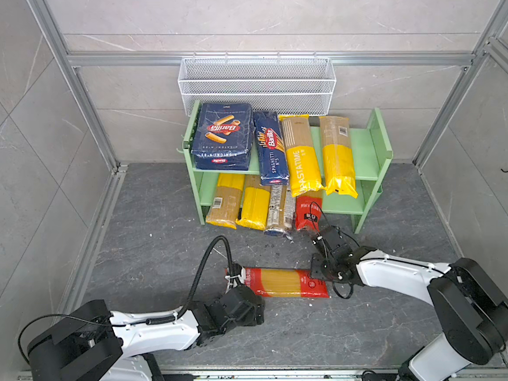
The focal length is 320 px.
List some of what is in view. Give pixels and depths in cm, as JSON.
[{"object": "blue Barilla spaghetti box", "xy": [272, 153], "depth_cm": 81.8}, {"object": "yellow spaghetti bag", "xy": [223, 210], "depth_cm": 90.2}, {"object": "large yellow spaghetti bag front", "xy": [255, 201], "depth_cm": 92.0}, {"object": "yellow spaghetti bag with lettering", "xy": [305, 173], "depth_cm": 77.8}, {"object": "blue Barilla rigatoni box", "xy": [223, 137], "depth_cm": 82.6}, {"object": "yellow spaghetti bag", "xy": [339, 162], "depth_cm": 80.5}]
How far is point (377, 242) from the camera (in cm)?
101.3
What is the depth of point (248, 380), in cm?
78.0
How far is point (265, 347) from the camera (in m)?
0.82
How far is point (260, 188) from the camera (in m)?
0.95
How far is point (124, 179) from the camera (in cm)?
119.1
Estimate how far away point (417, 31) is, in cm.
89.0
